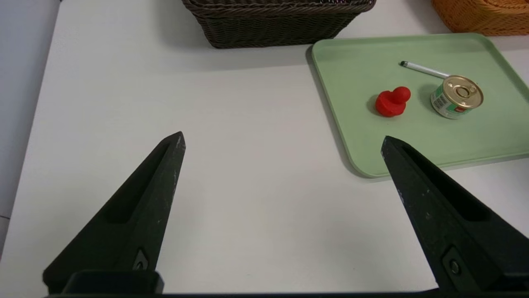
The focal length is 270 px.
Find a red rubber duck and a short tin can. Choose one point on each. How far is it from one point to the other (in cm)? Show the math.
Red rubber duck: at (390, 104), depth: about 40.6 cm
Short tin can: at (456, 97), depth: about 40.8 cm
Gap across the image: about 10.5 cm
Depth gap = 40.8 - 40.6 = 0.2 cm
Total distance = sqrt(gap across the image^2 + depth gap^2) = sqrt(10.5^2 + 0.2^2) = 10.5 cm
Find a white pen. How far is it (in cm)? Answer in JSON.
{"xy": [410, 65], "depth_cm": 47.1}
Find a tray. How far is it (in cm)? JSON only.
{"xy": [361, 71], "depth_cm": 46.0}
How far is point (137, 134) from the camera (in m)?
0.368
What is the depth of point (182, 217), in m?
0.322
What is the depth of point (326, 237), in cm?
32.6
